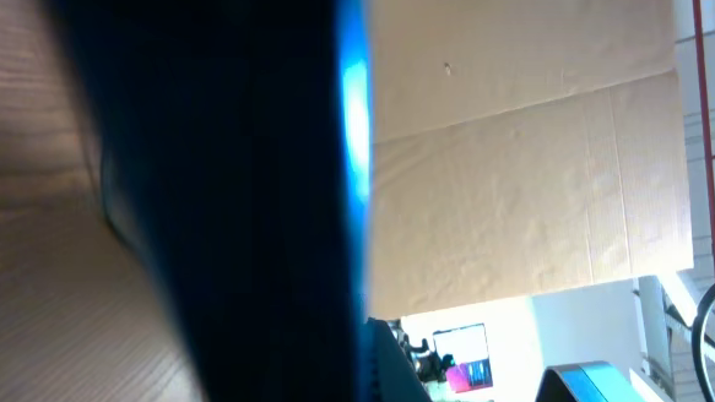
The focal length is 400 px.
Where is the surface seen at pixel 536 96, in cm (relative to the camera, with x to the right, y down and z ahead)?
(36.4, -21.4, 81.3)

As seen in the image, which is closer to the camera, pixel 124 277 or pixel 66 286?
pixel 66 286

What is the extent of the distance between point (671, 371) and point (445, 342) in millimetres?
2395

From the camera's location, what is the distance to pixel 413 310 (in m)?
0.958

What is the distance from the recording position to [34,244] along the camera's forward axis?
24.0 centimetres

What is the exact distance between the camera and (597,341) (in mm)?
3629

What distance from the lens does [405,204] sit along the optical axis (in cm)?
89.7

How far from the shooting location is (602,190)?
851mm

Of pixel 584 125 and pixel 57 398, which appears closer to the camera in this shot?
pixel 57 398

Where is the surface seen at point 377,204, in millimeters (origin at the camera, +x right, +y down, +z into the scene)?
(43, 7, 903)

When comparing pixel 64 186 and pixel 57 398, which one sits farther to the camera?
pixel 64 186

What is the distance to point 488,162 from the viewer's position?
33.72 inches

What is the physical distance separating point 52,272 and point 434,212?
0.744 metres

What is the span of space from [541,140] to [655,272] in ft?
1.324

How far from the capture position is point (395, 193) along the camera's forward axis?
892 mm

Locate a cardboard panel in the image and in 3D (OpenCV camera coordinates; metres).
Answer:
(520,188), at (0.352, -0.028, 0.865)

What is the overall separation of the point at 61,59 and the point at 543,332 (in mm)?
3862

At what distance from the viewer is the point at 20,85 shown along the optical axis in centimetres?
25.5
